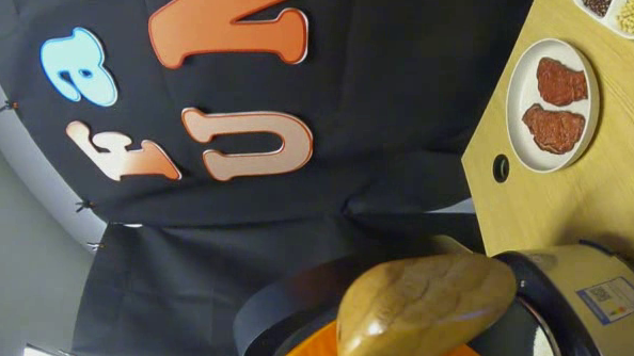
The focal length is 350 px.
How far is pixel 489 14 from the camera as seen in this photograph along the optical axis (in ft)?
1.59

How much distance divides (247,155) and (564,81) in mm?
717

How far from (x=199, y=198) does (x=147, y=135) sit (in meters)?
0.30

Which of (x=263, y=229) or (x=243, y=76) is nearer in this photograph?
(x=243, y=76)

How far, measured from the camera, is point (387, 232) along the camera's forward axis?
93.6 cm

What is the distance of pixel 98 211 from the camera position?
115.7 centimetres

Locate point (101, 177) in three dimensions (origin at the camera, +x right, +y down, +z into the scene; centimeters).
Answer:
(-71.9, 0.9, 97.4)

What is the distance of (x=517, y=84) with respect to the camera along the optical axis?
48.9 cm

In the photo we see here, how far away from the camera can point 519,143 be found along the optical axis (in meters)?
0.50

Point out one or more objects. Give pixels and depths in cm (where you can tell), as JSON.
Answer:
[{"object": "cooker", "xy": [605, 327]}, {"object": "spoon", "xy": [424, 312], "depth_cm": 7.5}]

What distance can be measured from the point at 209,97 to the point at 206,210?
519 millimetres

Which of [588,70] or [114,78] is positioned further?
[114,78]

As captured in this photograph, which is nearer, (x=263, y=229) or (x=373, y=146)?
(x=373, y=146)

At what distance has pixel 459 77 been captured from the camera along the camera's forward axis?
620mm

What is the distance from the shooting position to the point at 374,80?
0.65m

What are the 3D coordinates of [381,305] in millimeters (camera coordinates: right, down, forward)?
(15, 37, 80)

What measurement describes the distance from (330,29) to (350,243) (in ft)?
2.38

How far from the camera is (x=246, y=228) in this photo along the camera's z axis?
1.15 meters
